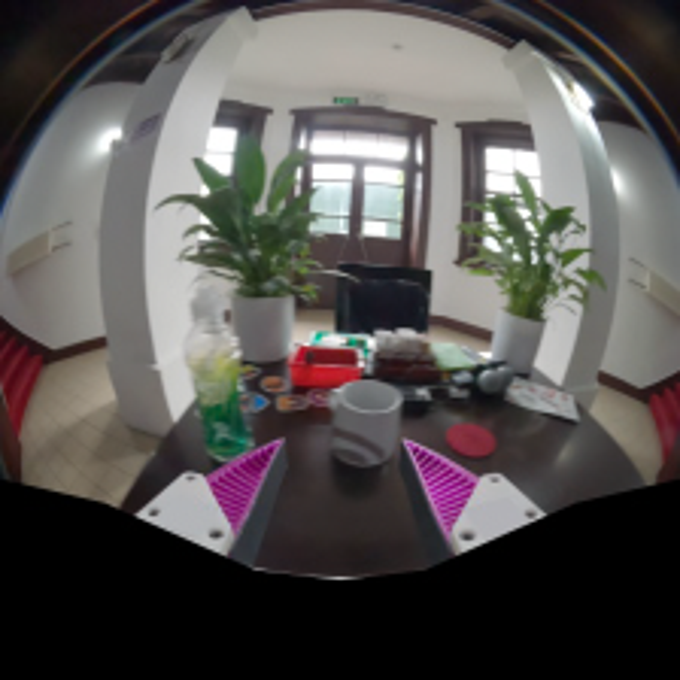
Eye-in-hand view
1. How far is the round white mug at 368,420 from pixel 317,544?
Approximately 14.4 cm
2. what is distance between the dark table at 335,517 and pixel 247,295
Approximately 45.6 cm
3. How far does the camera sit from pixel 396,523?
Approximately 21.7 cm
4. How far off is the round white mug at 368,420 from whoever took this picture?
Approximately 27.3 cm
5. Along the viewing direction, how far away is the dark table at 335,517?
Approximately 22.6 cm
